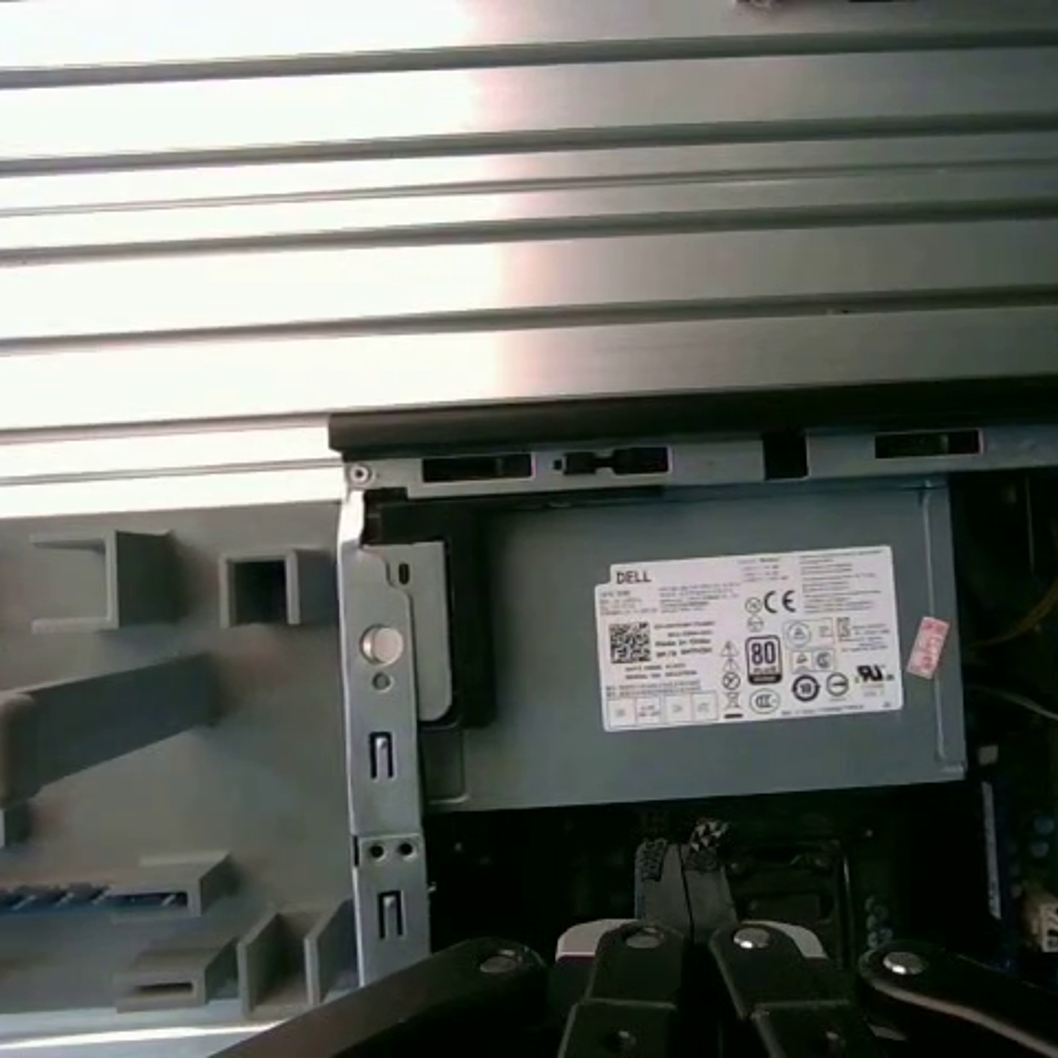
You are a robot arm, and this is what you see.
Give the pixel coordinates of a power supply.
[697, 662]
